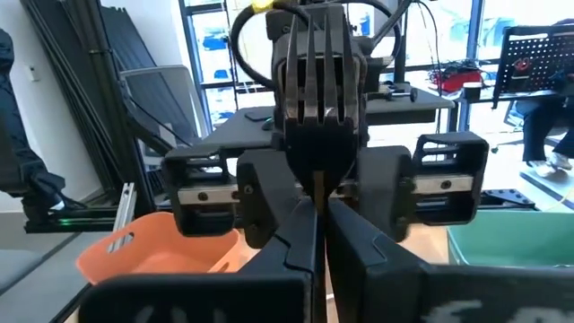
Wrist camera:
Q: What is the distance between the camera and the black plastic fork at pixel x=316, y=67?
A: 0.10 metres.
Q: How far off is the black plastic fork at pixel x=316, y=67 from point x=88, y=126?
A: 3.06 metres.
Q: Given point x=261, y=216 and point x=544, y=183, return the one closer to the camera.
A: Point x=261, y=216.
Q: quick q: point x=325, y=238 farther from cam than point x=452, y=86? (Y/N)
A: N.
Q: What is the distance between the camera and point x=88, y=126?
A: 2.55 metres.
